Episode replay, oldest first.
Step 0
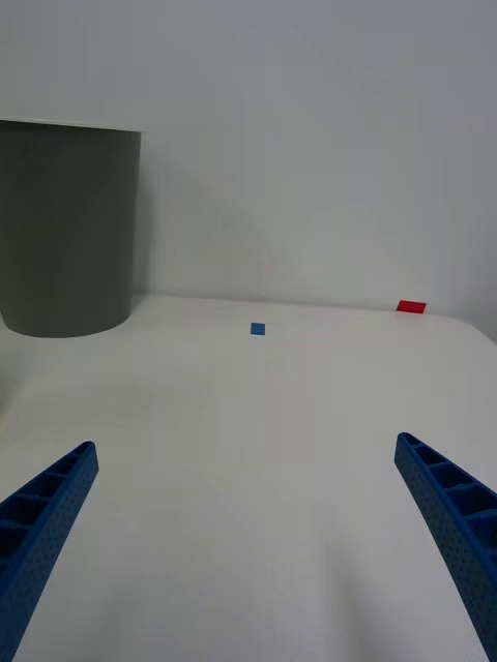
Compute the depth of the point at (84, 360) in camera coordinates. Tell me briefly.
It's 435 mm away.
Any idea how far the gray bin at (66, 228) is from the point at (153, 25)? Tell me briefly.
I get 275 mm.
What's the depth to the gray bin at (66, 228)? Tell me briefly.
Somewhere near 417 mm.
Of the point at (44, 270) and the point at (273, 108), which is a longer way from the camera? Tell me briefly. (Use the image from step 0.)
My answer is the point at (273, 108).
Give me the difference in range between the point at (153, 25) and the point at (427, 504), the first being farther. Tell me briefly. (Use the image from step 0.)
by 356 mm
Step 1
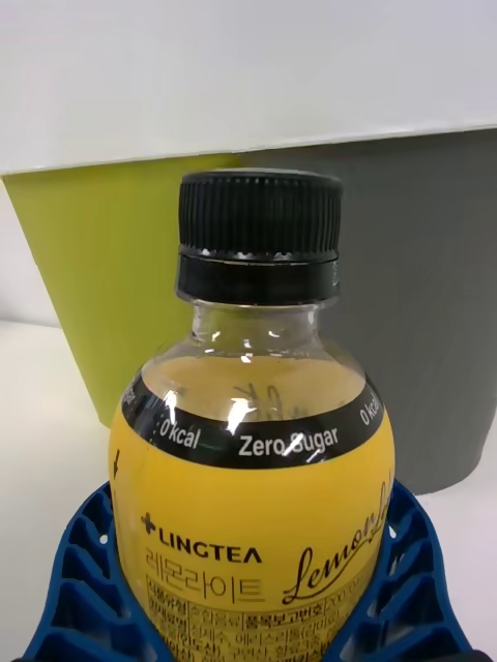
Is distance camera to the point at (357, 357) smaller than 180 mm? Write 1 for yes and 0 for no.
0
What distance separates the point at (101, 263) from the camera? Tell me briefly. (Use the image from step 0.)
About 461 mm from the camera.
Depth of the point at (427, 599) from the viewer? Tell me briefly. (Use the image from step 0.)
225 mm, roughly.
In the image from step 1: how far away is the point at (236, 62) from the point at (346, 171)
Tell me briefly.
Roughly 245 mm.
